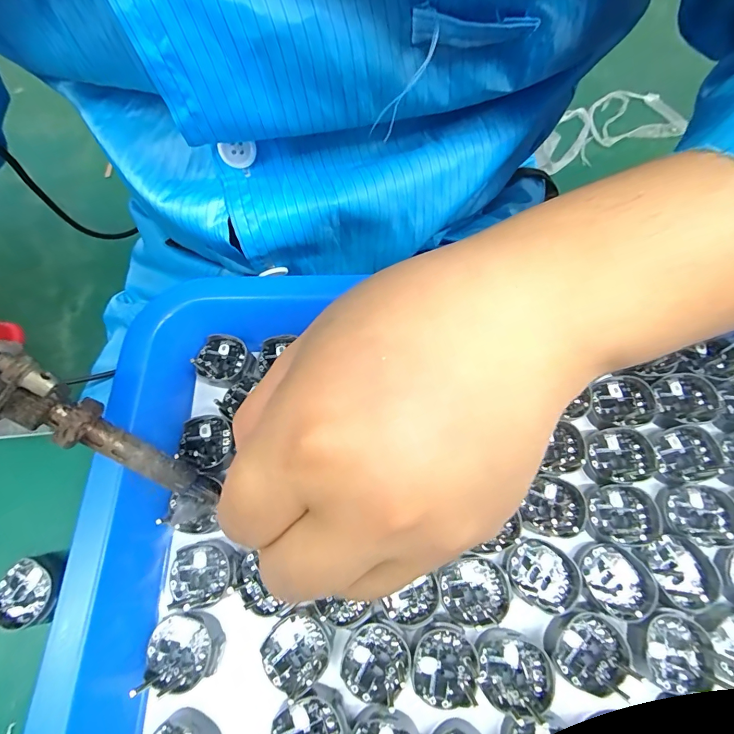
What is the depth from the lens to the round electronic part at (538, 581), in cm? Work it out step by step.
Opposite edges: (508, 551), (575, 602)
Physical size across the line of sight ≈ 3.5 cm
Size in pixels = √((575 - 508)² + (602 - 551)²) = 84 px
Focal length ≈ 390 px
Distance from the camera = focal length × physical size / size in pixels = 390 × 3.5 / 84 = 16.2 cm
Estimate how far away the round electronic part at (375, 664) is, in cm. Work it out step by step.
Opposite edges: (375, 622), (375, 703)
Physical size across the line of sight ≈ 3.2 cm
Size in pixels = 703 - 622 = 81 px
Distance from the camera = focal length × physical size / size in pixels = 390 × 3.2 / 81 = 15.4 cm
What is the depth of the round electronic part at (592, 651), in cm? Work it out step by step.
Opposite edges: (575, 613), (626, 701)
Physical size across the line of sight ≈ 3.9 cm
Size in pixels = √((626 - 575)² + (701 - 613)²) = 102 px
Distance from the camera = focal length × physical size / size in pixels = 390 × 3.9 / 102 = 14.9 cm
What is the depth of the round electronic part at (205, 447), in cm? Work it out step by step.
Opposite edges: (206, 415), (206, 473)
Physical size across the line of sight ≈ 2.8 cm
Size in pixels = 473 - 415 = 58 px
Distance from the camera = focal length × physical size / size in pixels = 390 × 2.8 / 58 = 18.8 cm
